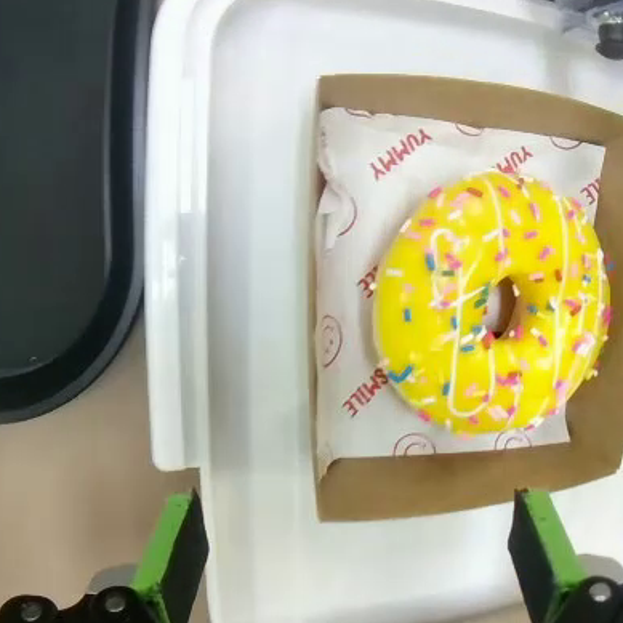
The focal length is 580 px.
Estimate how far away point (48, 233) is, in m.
0.181
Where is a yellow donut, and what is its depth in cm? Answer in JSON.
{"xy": [489, 228], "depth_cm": 17.4}
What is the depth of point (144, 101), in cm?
17.1
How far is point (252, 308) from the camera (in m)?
0.192
